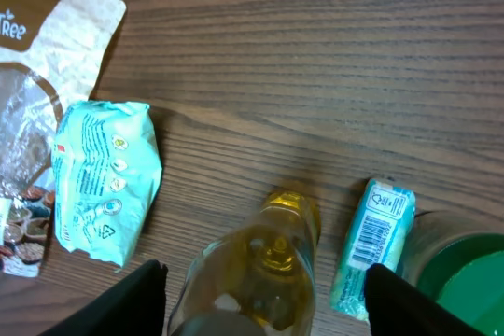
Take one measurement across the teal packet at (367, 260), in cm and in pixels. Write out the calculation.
Actual size ≈ 7.2 cm
Edges: (347, 314), (395, 186)
Apparent size = √((395 − 347)² + (314 − 186)²) = 137 px
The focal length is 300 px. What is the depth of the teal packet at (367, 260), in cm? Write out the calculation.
Depth = focal length × actual size / apparent size = 300 × 7.2 / 137 = 15.8 cm
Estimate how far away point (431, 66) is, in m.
0.196
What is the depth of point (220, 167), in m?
0.221
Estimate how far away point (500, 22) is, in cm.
18.9
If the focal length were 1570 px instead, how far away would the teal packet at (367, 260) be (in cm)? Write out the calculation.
Depth = focal length × actual size / apparent size = 1570 × 7.2 / 137 = 82.5 cm
